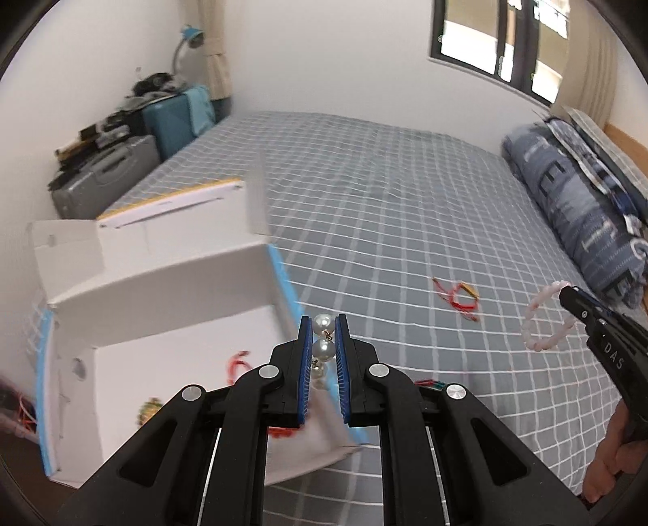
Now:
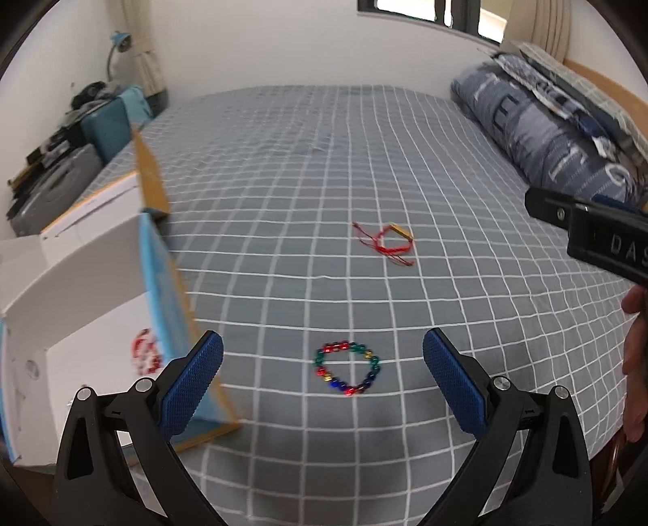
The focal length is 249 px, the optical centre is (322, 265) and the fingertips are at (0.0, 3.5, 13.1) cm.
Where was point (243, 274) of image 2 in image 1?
[344, 313]
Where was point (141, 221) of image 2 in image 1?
[271, 251]
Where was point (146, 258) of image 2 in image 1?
[286, 290]
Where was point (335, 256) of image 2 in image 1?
[421, 307]
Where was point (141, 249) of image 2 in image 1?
[279, 280]
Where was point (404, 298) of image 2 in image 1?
[473, 348]
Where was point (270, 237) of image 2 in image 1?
[364, 280]
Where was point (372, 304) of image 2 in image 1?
[450, 351]
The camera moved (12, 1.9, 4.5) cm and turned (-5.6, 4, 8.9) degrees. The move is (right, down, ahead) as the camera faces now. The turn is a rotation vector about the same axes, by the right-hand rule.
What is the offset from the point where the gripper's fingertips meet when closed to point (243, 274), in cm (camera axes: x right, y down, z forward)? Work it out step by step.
Same point in image 1: (344, 313)
Lens distortion: small
With the camera's turn undone = (344, 313) rotated by (5.6, -4, -8.9) degrees = (332, 286)
Parallax in x = 332 − 243 = 89 px
Pixels from centre = 332 − 322 = 10 px
Depth = (focal length × move right − pixels from centre × move ahead) ÷ parallax = (249 × 12 − 10 × 4.5) ÷ 89 = (2988 − 45) ÷ 89 = 2943 ÷ 89 = 33.1 cm
Right of the camera ≈ -10.8 cm
Down from the camera ≈ 1.2 cm
Offset = (right, down, depth) − fingertips = (-10.8, 1.2, 33.1) − (0.0, 3.5, 13.1) = (-10.8, -2.3, 20.0) cm
Would closing now pinch that exact spot? no
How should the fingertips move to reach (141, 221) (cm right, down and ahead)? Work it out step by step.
Same point in image 1: (271, 251)
Lens distortion: too large to triangulate
Depth ≈ 21.6 cm
Right of the camera ≈ -19.7 cm
Down from the camera ≈ -4.8 cm
Offset = (right, down, depth) − fingertips = (-19.7, -4.8, 21.6) − (0.0, 3.5, 13.1) = (-19.7, -8.3, 8.5) cm
Would closing now pinch that exact spot? no
